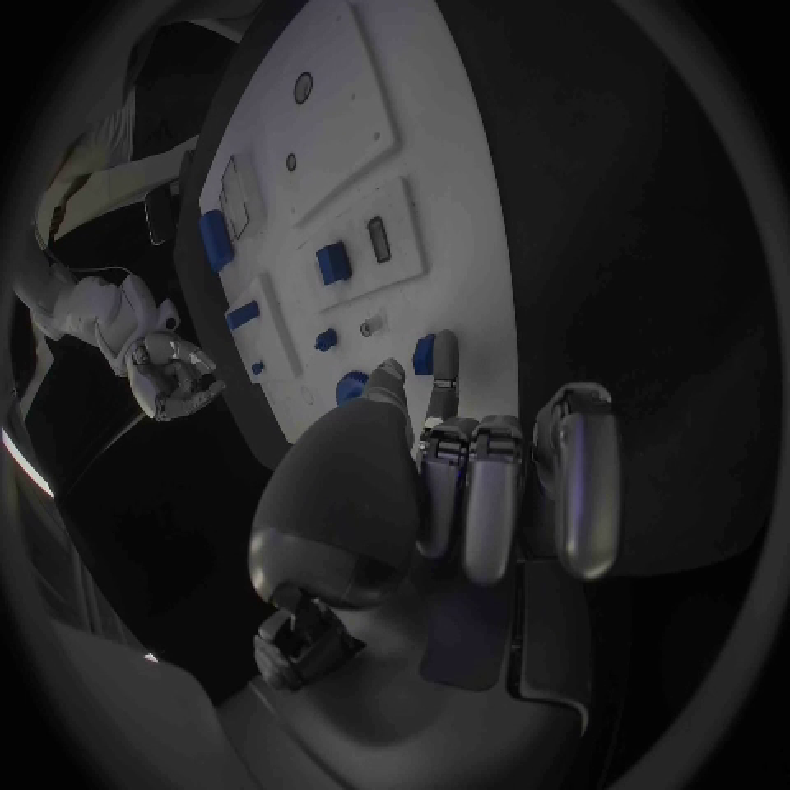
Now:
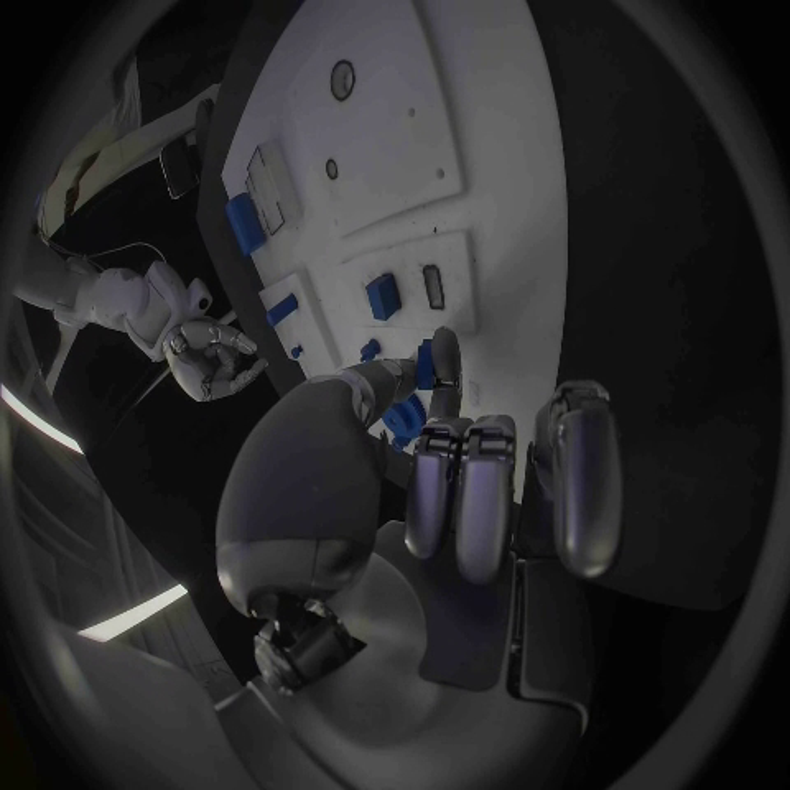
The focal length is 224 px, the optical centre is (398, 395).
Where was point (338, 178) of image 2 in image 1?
[296, 168]
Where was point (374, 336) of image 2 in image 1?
[330, 324]
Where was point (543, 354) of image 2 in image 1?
[492, 276]
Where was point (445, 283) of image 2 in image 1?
[388, 231]
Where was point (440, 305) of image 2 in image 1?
[386, 256]
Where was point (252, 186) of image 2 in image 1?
[224, 198]
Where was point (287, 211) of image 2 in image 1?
[251, 210]
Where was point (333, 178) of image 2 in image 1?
[292, 169]
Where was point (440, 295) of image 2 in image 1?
[385, 246]
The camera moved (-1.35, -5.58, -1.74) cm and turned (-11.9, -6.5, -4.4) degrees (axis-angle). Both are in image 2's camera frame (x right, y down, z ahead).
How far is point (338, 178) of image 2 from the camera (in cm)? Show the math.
Same point in image 1: (296, 168)
Lens distortion: too large to triangulate
Estimated depth: about 12.3 cm
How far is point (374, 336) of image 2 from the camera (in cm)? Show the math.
Same point in image 1: (330, 324)
Lens distortion: too large to triangulate
Estimated depth: about 21.5 cm
